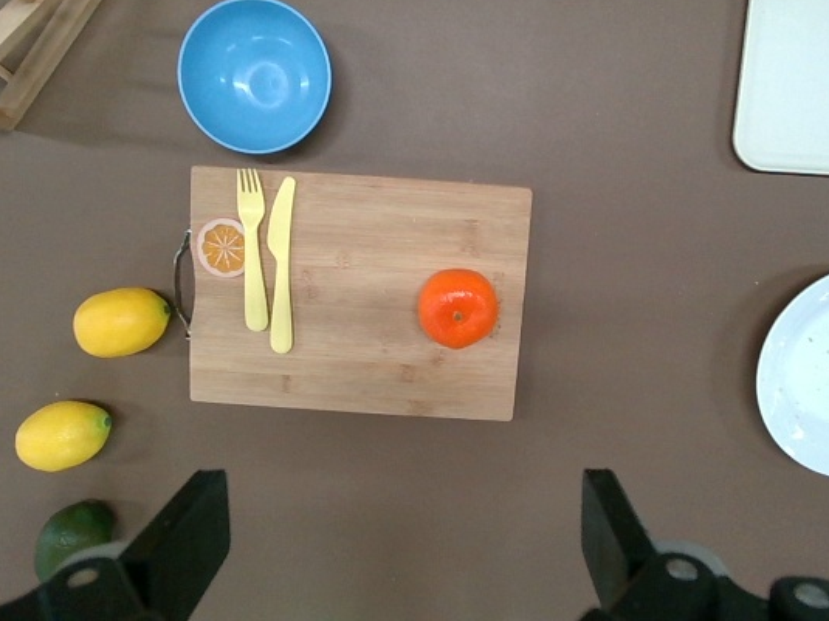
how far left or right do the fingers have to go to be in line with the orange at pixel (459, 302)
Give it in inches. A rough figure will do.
From here, 1 in to the right.

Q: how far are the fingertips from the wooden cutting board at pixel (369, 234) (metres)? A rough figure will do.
That's about 0.43 m.

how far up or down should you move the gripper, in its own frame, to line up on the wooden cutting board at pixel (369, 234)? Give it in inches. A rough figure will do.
The gripper should go 2 in up.

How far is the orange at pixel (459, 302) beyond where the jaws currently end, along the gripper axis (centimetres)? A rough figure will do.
About 37 cm.

